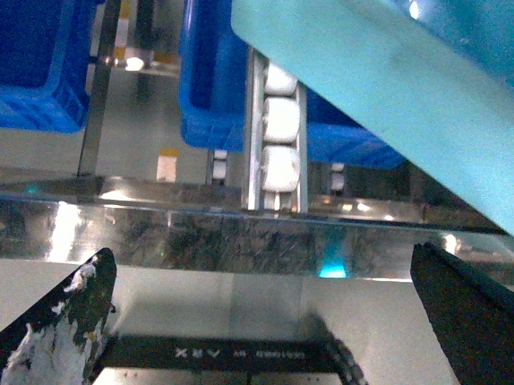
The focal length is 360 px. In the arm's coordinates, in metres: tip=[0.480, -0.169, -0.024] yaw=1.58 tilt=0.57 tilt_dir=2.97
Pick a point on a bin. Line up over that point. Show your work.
Bin: at (389, 44)
Where the gripper would land: (227, 219)
Offset right in the picture ≈ 0.076 m
Offset up in the picture ≈ 0.086 m
Picture right, in the arm's axes = (cos(yaw), sin(yaw)) = (cos(1.58), sin(1.58)) = (-0.009, 1.000)
Picture up, in the arm's axes = (-sin(yaw), cos(yaw)) = (-1.000, -0.009)
Move = offset right · picture right + offset up · picture up = 0.076 · (-0.009, 1.000) + 0.086 · (-1.000, -0.009) = (-0.087, 0.075) m
Goal = tip + move = (0.480, -0.169) + (-0.087, 0.075) = (0.393, -0.094) m
Length of the move = √((-0.087)² + 0.075²) = 0.115 m
Lined up before moving (within 0.02 m)? 0.115 ≥ 0.02, so no
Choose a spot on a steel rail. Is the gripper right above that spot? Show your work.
Steel rail: at (210, 228)
Where the gripper would land: (227, 219)
Offset right in the picture ≈ -0.010 m
Offset up in the picture ≈ -0.005 m
Picture right, in the arm's axes = (cos(yaw), sin(yaw)) = (cos(1.58), sin(1.58)) = (-0.009, 1.000)
Picture up, in the arm's axes = (-sin(yaw), cos(yaw)) = (-1.000, -0.009)
Move = offset right · picture right + offset up · picture up = -0.010 · (-0.009, 1.000) + (-0.005) · (-1.000, -0.009) = (0.005, -0.010) m
Goal = tip + move = (0.480, -0.169) + (0.005, -0.010) = (0.485, -0.179) m
Length of the move = √(0.005² + (-0.010)²) = 0.011 m
Lined up (within 0.02 m)? 0.011 < 0.02, so yes
